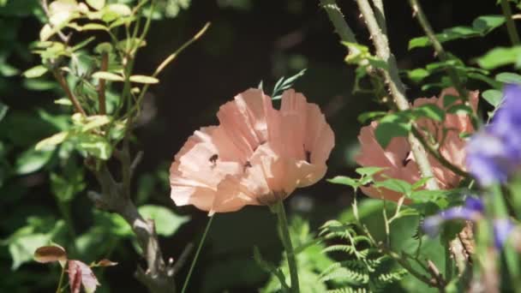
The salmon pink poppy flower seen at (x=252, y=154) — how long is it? ~12.6 cm.
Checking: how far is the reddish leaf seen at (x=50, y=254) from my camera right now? ~111.3 cm.
